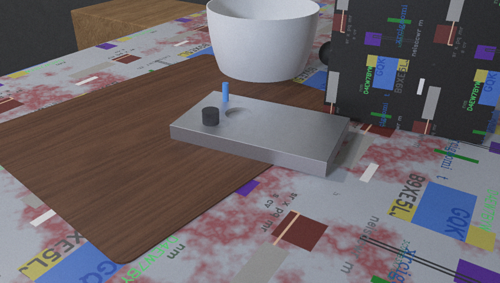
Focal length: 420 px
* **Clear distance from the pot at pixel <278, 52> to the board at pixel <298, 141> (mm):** 77
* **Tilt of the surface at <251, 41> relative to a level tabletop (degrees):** 84
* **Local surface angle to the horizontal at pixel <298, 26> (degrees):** 88
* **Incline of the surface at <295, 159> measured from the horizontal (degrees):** 90
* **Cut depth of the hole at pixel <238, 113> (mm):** 5
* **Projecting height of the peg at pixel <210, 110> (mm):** 15
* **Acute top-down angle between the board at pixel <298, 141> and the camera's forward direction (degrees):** 66
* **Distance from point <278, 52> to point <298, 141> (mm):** 191
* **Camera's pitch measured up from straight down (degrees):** 59
